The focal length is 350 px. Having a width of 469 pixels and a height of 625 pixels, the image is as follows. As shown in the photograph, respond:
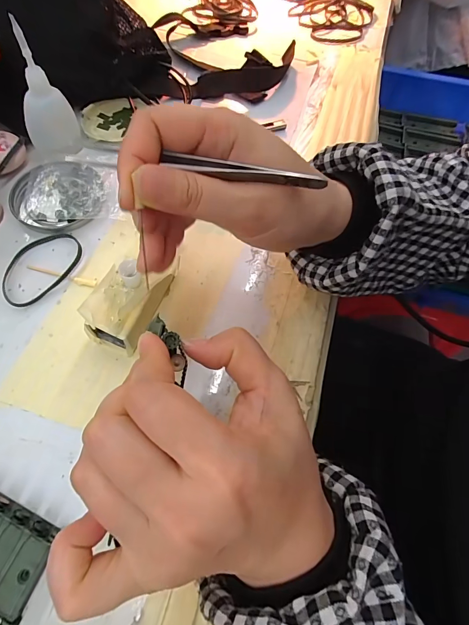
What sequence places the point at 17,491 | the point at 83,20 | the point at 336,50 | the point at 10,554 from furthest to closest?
1. the point at 336,50
2. the point at 83,20
3. the point at 17,491
4. the point at 10,554

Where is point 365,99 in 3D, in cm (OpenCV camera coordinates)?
(14.7, -24.5, 38.9)

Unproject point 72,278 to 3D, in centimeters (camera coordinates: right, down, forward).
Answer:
(-12.8, -2.8, 26.0)

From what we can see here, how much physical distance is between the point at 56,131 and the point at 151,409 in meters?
0.284

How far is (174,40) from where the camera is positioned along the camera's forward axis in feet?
1.406

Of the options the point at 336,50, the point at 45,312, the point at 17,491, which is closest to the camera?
the point at 17,491

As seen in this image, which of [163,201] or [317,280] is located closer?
[163,201]

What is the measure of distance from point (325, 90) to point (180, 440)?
1.426ft

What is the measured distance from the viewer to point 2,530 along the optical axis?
184mm

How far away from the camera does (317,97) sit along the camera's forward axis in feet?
1.287

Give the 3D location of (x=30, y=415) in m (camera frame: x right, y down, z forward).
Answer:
(-0.131, 0.065, 0.219)

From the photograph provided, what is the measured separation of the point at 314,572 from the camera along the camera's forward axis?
6.44 inches

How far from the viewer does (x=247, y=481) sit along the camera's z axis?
126 millimetres

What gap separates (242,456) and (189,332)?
137mm

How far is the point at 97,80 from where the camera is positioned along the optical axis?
31.9 cm

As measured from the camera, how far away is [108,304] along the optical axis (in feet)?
0.724

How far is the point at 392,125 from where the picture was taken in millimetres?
633

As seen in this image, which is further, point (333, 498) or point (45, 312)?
point (45, 312)

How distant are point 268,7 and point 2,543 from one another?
2.235 ft

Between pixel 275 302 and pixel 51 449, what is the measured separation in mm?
181

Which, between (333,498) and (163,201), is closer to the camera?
(163,201)

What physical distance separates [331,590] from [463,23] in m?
1.137

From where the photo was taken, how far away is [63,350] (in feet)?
0.780
